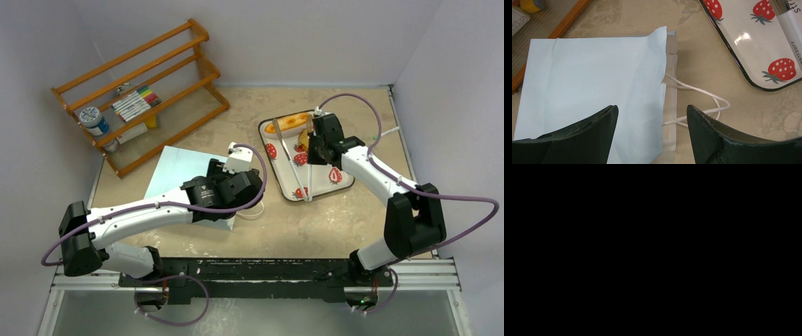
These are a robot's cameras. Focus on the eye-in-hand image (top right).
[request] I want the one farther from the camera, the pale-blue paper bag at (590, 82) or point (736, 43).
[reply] Point (736, 43)
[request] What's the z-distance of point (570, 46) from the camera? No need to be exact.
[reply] 256 mm
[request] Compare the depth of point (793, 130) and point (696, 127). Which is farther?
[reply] Point (793, 130)
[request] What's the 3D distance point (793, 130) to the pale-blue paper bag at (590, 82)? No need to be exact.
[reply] 381 mm
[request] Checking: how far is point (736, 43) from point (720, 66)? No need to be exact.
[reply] 59 mm
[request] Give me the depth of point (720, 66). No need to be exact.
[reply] 316 mm
